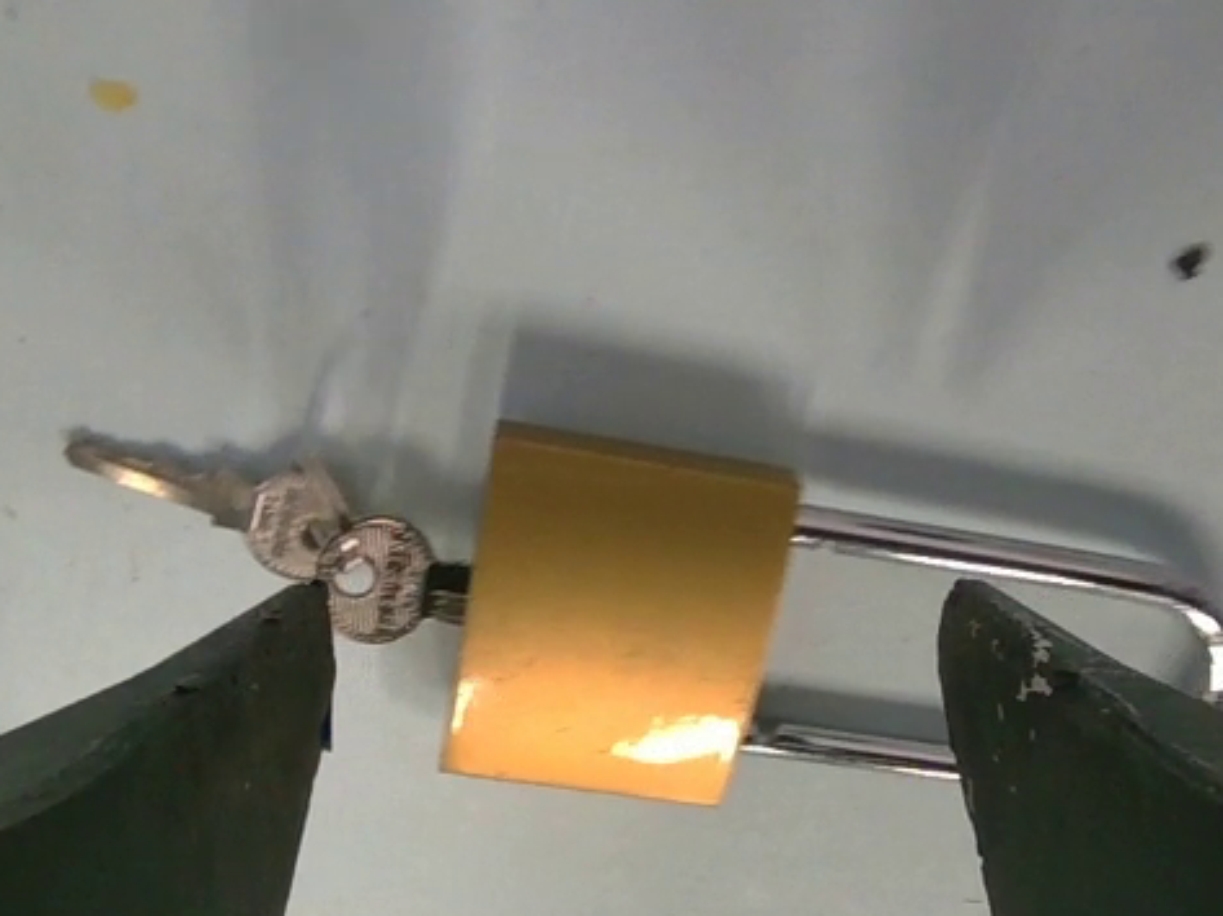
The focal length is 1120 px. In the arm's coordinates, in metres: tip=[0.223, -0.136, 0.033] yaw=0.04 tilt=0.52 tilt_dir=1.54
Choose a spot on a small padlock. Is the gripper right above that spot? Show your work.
Small padlock: pixel (642, 536)
Where the gripper would land: (631, 573)
Offset right in the image ≈ 0.001 m
Offset up in the image ≈ 0.006 m
Image right, in the arm's axes = (cos(yaw), sin(yaw)) = (cos(0.04), sin(0.04)) = (0.999, 0.040)
Image up, in the arm's axes = (-sin(yaw), cos(yaw)) = (-0.040, 0.999)
Move = offset right * image right + offset up * image up = 0.001 * (0.999, 0.040) + 0.006 * (-0.040, 0.999) = (0.001, 0.006) m
Target = tip + move = (0.223, -0.136) + (0.001, 0.006) = (0.224, -0.130) m
Distance to move = sqrt(0.001^2 + 0.006^2) = 0.006 m
Lined up (within 0.02 m)? 0.006 < 0.02, so yes
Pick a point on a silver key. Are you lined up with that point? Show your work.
Silver key: pixel (285, 511)
Where the gripper would land: (631, 573)
Offset right in the image ≈ -0.053 m
Offset up in the image ≈ 0.005 m
Image right, in the arm's axes = (cos(yaw), sin(yaw)) = (cos(0.04), sin(0.04)) = (0.999, 0.040)
Image up, in the arm's axes = (-sin(yaw), cos(yaw)) = (-0.040, 0.999)
Move = offset right * image right + offset up * image up = -0.053 * (0.999, 0.040) + 0.005 * (-0.040, 0.999) = (-0.053, 0.003) m
Target = tip + move = (0.223, -0.136) + (-0.053, 0.003) = (0.170, -0.133) m
Distance to move = sqrt((-0.053)^2 + 0.003^2) = 0.053 m
Lined up (within 0.02 m)? 0.053 >= 0.02, so no
